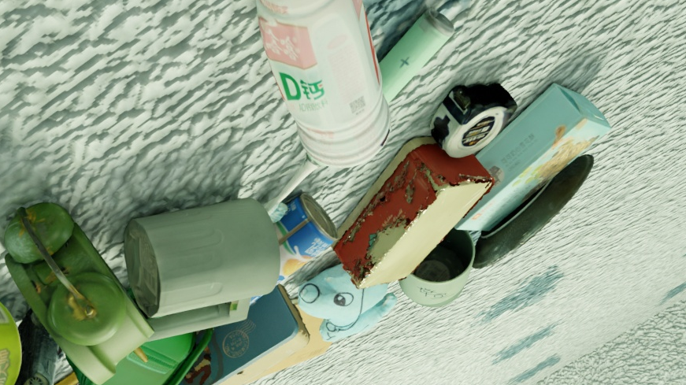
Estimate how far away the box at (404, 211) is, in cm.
72.3
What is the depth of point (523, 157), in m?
0.728
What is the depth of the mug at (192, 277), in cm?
59.5
